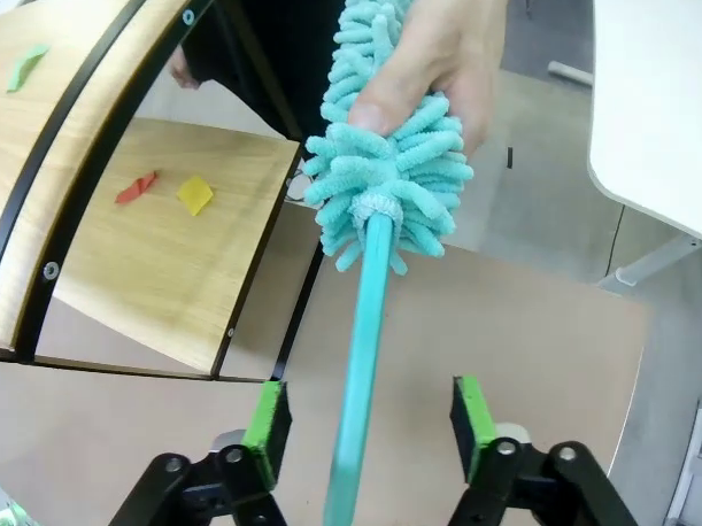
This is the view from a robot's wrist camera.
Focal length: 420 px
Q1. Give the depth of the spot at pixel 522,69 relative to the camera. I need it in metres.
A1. 1.346 m

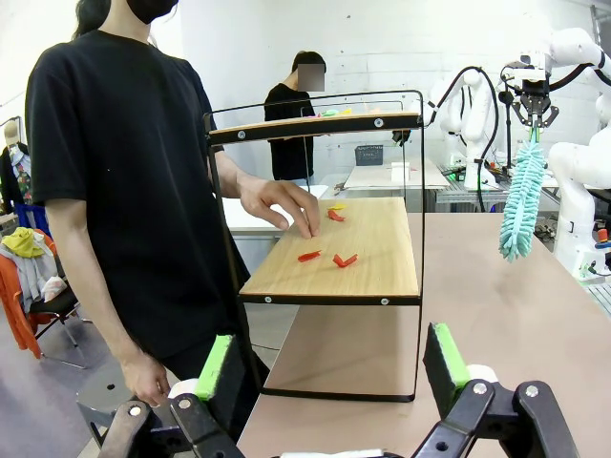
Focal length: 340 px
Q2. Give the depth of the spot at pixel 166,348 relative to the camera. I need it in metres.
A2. 0.535 m

